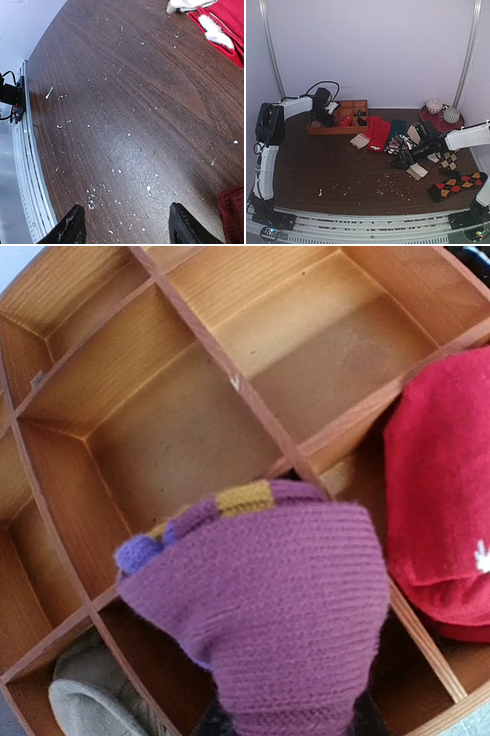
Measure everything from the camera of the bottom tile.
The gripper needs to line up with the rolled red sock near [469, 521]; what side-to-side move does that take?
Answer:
Around 4 cm to the right.
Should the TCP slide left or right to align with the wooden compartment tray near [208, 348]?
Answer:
Left, judging by the image.
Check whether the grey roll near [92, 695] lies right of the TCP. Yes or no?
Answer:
no
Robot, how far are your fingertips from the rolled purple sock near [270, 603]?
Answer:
Approximately 5 cm.
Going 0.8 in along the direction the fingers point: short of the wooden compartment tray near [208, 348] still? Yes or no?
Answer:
yes
